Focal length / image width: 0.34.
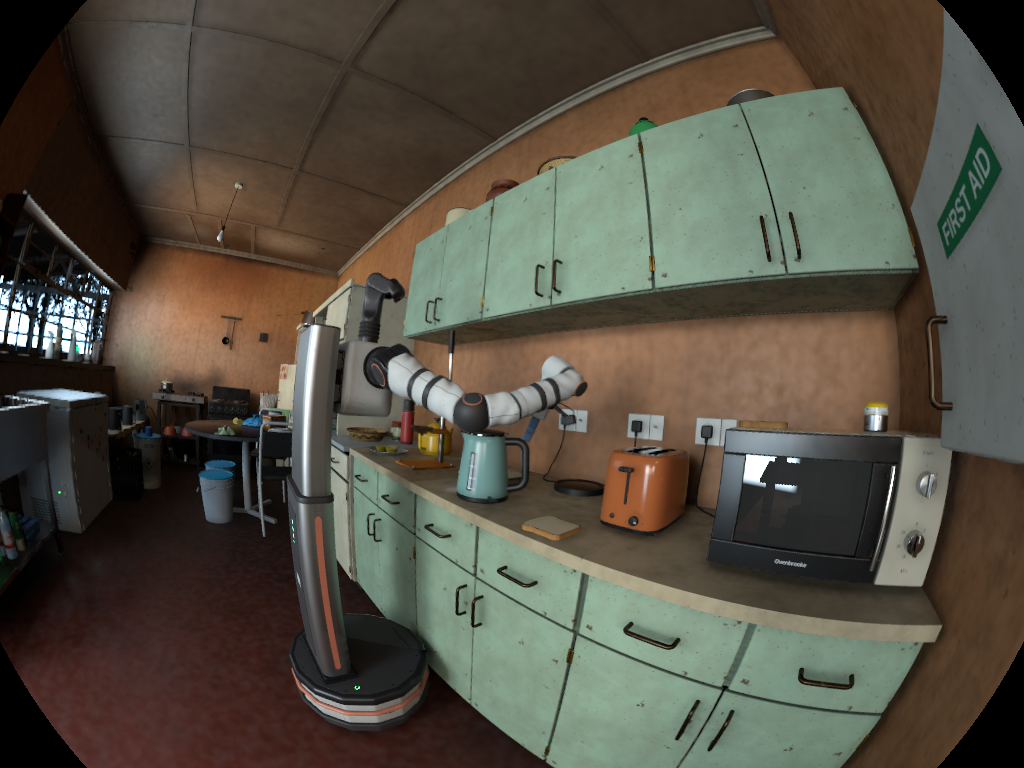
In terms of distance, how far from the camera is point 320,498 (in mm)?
736

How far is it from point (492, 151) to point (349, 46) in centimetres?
115.5

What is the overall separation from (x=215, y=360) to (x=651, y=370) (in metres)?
4.74

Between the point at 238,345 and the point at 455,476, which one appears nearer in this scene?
the point at 455,476

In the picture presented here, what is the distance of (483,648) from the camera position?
0.80 m

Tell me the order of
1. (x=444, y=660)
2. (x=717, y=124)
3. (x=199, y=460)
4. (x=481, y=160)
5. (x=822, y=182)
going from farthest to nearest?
1. (x=199, y=460)
2. (x=481, y=160)
3. (x=444, y=660)
4. (x=717, y=124)
5. (x=822, y=182)

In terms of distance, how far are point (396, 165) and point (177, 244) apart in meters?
3.48

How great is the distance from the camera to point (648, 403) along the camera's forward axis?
43.94 inches

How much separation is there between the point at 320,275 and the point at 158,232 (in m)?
2.51

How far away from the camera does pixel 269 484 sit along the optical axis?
3.11 meters

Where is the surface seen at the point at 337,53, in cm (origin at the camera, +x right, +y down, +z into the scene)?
(-88.9, -168.3, 101.3)

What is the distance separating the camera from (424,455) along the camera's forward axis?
1643 millimetres

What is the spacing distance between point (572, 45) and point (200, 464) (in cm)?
529.4

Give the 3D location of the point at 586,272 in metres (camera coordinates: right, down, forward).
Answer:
(0.219, -0.328, 0.964)

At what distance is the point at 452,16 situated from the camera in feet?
2.94

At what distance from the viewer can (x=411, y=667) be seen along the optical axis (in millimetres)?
837

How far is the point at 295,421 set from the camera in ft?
2.70

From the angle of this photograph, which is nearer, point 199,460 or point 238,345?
point 199,460

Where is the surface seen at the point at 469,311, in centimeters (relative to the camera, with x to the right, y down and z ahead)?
(-17.1, -29.3, 136.6)

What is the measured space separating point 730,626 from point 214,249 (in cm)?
544.5

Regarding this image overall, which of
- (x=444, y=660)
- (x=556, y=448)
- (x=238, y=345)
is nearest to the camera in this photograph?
(x=444, y=660)

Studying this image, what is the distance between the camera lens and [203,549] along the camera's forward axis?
1.44 metres

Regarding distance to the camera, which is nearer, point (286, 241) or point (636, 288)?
point (636, 288)
